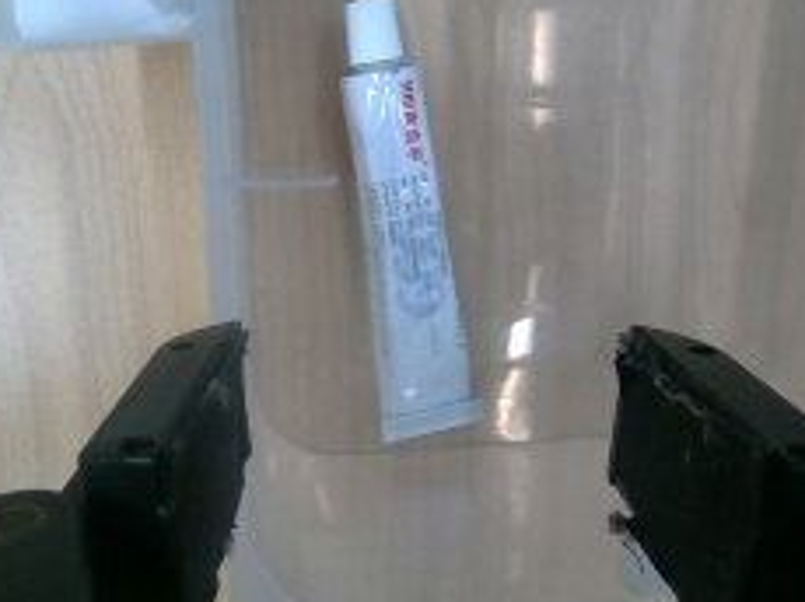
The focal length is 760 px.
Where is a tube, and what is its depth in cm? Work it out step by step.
Pixel: (411, 229)
Edge pixels: (361, 223), (441, 213)
Size in the image = √((441 − 361)² + (223 − 213)²) = 81 px
True size ≈ 2.2 cm
Depth = focal length × true size / size in the image = 760 × 2.2 / 81 = 20.6 cm
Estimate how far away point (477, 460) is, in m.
0.259
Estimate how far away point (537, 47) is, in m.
0.224
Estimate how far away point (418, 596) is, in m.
0.270
